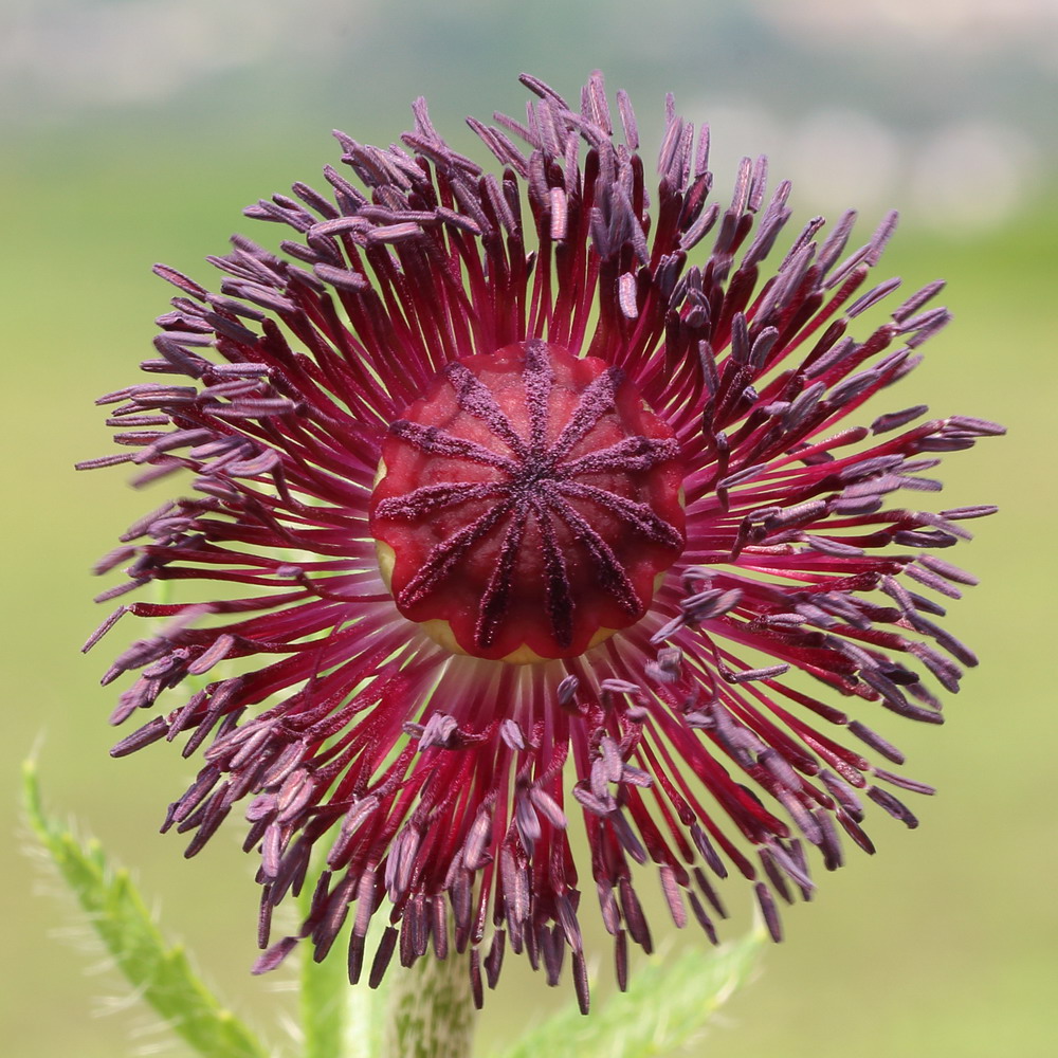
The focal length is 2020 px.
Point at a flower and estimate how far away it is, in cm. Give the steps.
Location: (539, 544)
Opposite edges: (259, 969), (742, 163)
Span in pixels = sqrt((742 - 259)^2 + (969 - 163)^2) = 940 px
Actual span: about 5.9 cm
Depth = focal length * actual span / span in pixels = 2020 * 5.9 / 940 = 12.7 cm
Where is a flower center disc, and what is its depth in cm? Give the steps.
Location: (526, 506)
Opposite edges: (440, 639), (615, 369)
Span in pixels = sqrt((615 - 440)^2 + (639 - 369)^2) = 322 px
Actual span: about 2.0 cm
Depth = focal length * actual span / span in pixels = 2020 * 2.0 / 322 = 12.5 cm
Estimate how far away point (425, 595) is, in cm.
12.6
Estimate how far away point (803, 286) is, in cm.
12.7
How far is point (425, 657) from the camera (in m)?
0.13
